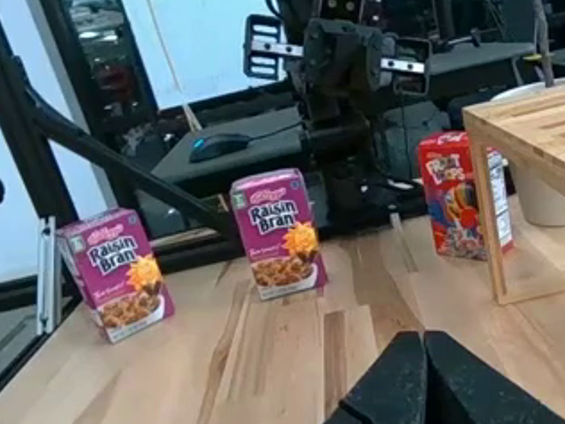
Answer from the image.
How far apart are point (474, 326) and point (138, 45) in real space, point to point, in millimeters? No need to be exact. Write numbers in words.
three thousand eight hundred eighty millimetres
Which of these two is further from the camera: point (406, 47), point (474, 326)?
point (406, 47)
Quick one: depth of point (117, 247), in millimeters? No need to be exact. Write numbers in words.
six hundred twenty-seven millimetres
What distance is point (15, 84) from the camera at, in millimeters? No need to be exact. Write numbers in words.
seven hundred fifty-nine millimetres
